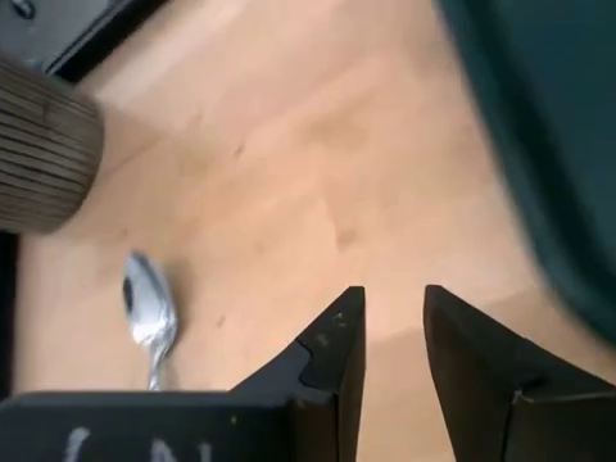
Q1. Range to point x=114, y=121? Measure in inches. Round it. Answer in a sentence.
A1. I'd say 12 inches.

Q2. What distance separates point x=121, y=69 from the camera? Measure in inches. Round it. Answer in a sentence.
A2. I'd estimate 13 inches.

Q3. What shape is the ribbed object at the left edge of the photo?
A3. It is rounded, like a cylinder.

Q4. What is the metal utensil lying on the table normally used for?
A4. Eating or stirring food

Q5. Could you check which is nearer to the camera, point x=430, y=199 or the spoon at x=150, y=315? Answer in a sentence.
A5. Point x=430, y=199 is the nearer one.

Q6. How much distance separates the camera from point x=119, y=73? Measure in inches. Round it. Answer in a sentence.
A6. The depth is 12 inches.

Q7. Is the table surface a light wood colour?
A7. Yes, the table surface is a light wood colour.

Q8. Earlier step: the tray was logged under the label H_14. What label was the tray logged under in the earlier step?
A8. The tray was logged under the label H_14.

